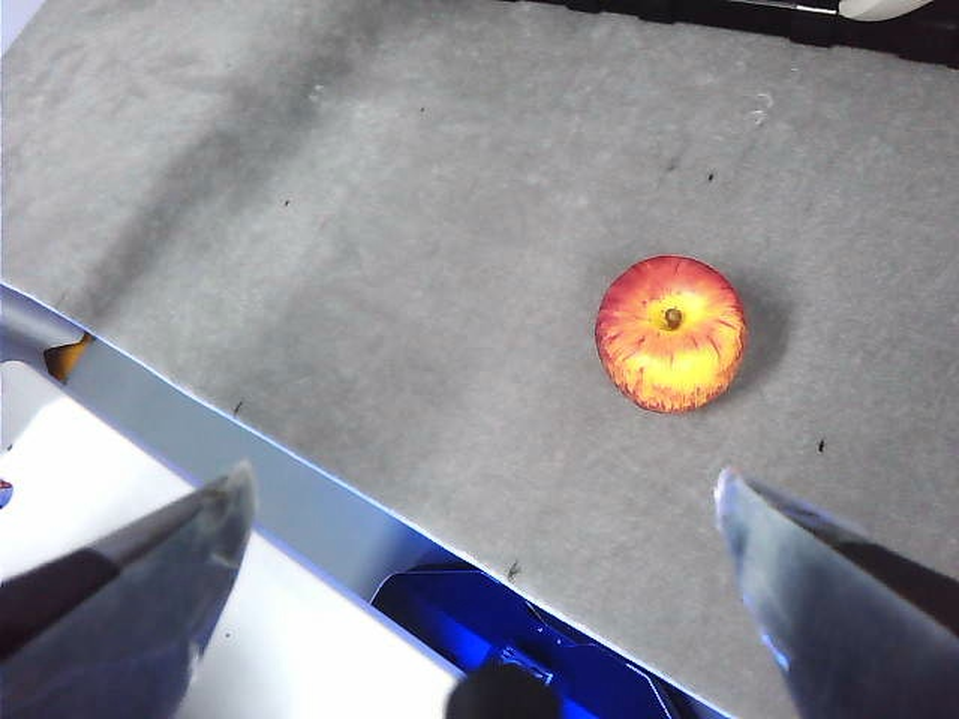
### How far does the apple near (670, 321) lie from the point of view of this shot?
30.8 cm

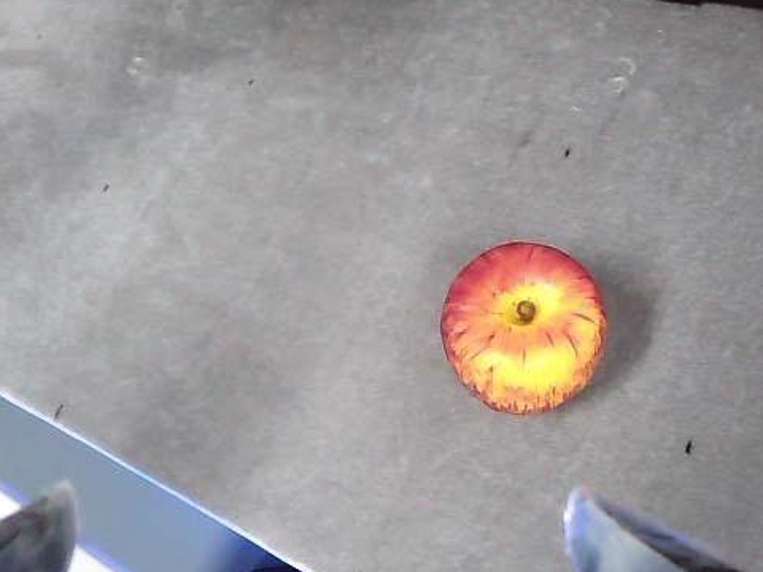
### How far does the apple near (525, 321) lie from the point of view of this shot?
29.9 cm

